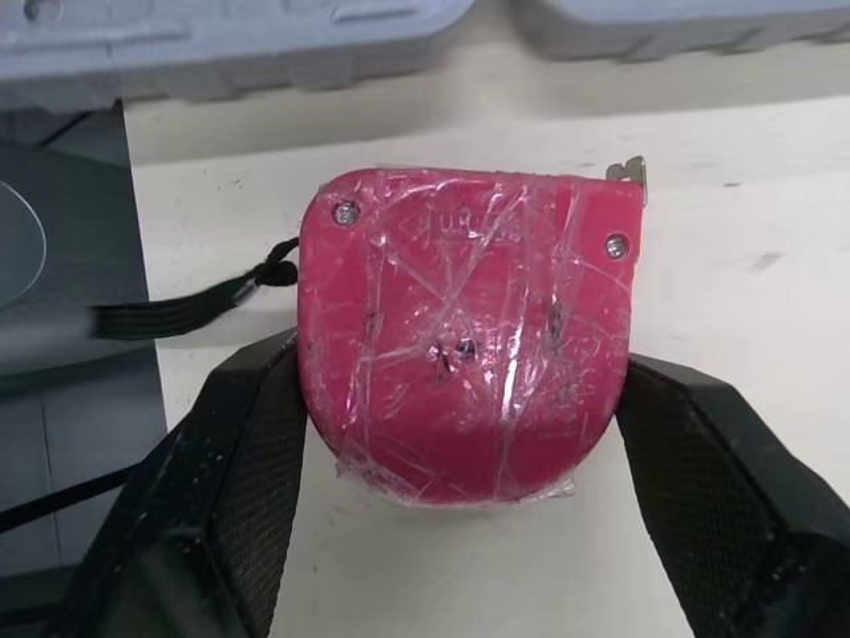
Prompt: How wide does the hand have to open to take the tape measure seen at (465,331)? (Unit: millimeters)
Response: roughly 55mm

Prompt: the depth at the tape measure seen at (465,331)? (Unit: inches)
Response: roughly 3.4in

